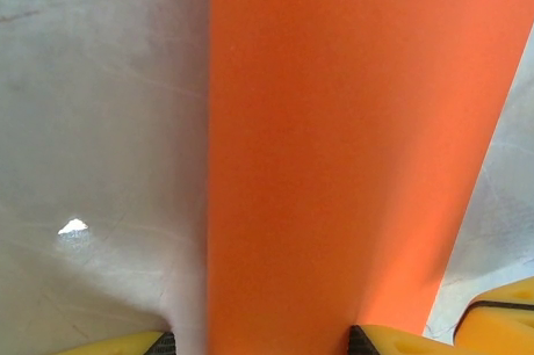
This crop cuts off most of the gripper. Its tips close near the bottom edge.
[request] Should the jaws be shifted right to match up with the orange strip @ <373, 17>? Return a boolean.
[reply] true
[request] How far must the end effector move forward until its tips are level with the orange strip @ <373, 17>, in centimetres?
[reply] 1.0 cm along the approach axis.
